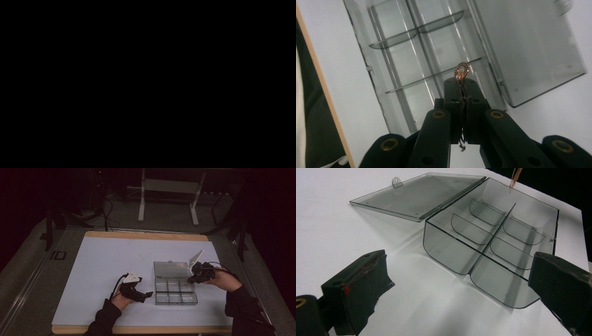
What distance is the compartment box at 401,87 from the camera at?
19.8 centimetres.

What distance is point 463,88 from the camera at?
9.6 centimetres.

What distance is point 319,92 from the camera at?
22.9 centimetres.

What distance is point 318,118 from the camera at?
23.9 centimetres.

What distance is point 381,122 from the camera at?
20.2 centimetres.

What distance is point 552,109 from the camera at?
19.7 centimetres.

Need depth of point 392,15 from the camera.
19.9 centimetres.

